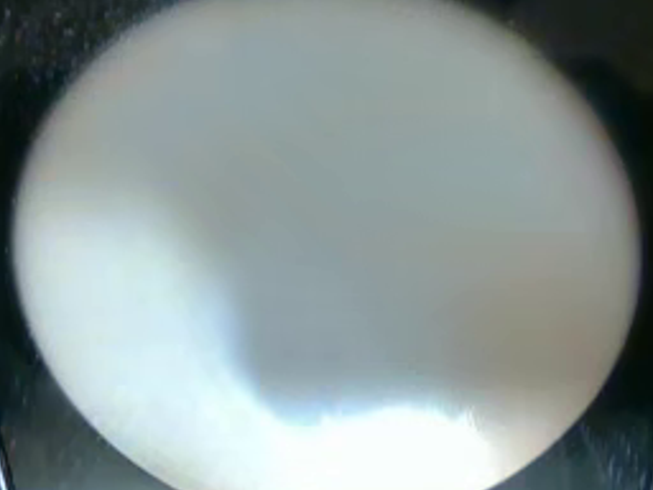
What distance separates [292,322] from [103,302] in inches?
0.66

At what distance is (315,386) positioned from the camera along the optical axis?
0.08 meters

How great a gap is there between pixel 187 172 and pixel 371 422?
0.03 metres

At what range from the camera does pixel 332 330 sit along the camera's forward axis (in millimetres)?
74

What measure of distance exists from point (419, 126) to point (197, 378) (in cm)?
3.1

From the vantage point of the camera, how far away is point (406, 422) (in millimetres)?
79

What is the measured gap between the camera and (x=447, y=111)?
6.6 centimetres

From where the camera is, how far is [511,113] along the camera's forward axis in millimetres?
66

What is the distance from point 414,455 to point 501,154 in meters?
0.03

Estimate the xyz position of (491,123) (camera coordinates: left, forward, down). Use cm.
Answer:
(-1.3, 6.6, -1.0)

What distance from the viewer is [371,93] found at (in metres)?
0.07

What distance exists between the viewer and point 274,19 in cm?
6.3

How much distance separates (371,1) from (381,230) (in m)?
0.02

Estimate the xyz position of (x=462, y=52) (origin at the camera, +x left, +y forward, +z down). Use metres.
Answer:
(-0.011, 0.064, -0.015)

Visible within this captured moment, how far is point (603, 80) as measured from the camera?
0.07m

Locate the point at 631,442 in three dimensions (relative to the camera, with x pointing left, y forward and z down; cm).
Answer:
(-3.0, 8.2, 2.0)

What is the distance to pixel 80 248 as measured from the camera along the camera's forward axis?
0.07 m
